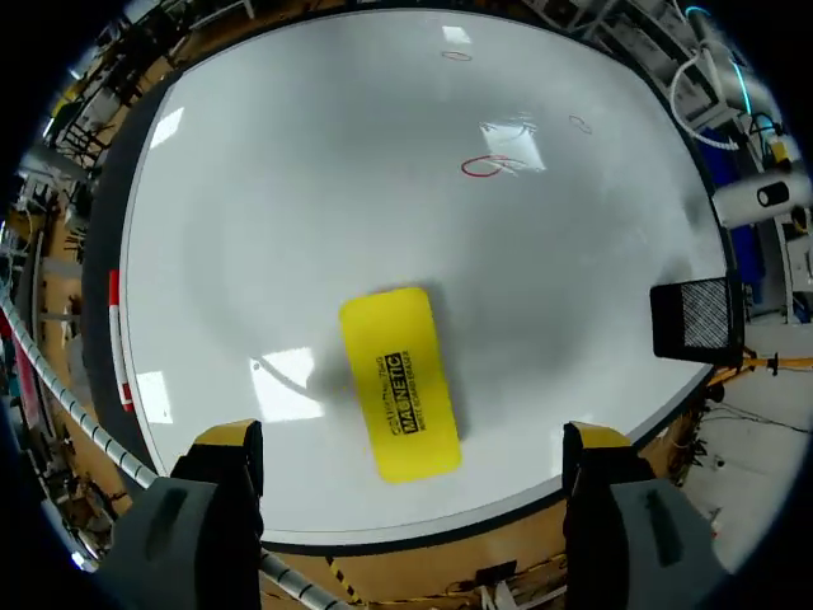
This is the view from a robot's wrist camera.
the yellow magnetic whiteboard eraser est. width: 4.7 cm
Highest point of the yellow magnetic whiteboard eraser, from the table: 2.7 cm
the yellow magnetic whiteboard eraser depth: 13.8 cm
